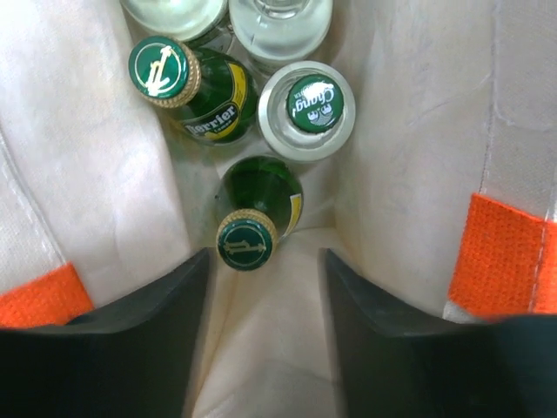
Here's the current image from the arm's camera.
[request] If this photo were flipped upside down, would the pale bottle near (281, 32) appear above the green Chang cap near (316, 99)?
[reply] no
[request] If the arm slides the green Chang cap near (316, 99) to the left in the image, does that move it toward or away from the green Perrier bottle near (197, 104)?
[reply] toward
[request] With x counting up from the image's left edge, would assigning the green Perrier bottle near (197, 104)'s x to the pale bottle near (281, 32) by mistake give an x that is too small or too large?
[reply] too small
